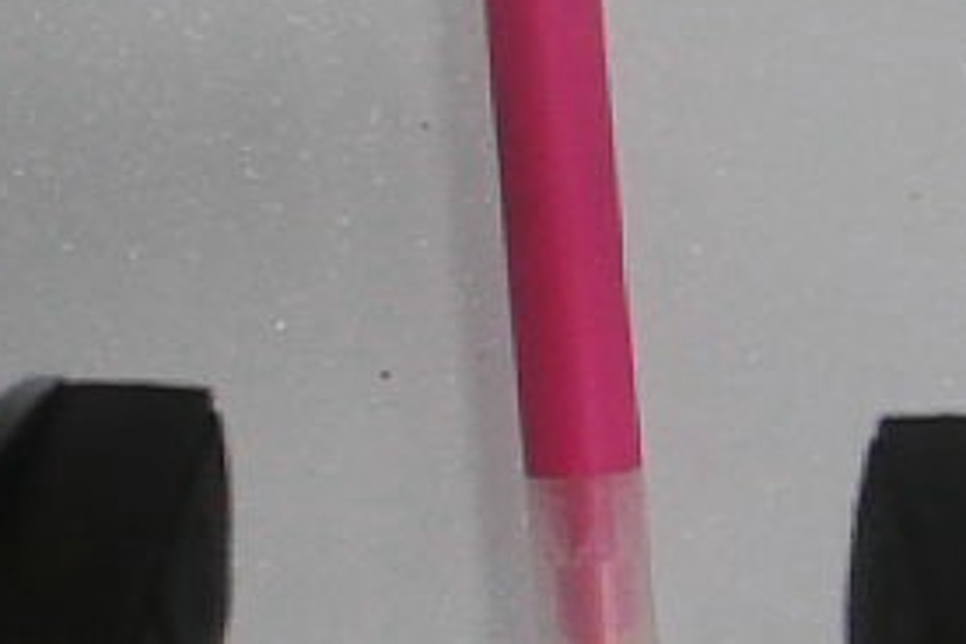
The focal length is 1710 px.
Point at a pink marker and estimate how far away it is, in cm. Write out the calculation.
Position in the image: (579, 439)
Opposite edges: (508, 277), (619, 267)
Size in the image = √((619 − 508)² + (277 − 267)²) = 111 px
Real size ≈ 1.4 cm
Depth = focal length × real size ÷ size in the image = 1710 × 1.4 ÷ 111 = 21.6 cm
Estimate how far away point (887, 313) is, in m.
0.234
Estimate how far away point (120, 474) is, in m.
0.103
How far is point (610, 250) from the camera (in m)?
0.220
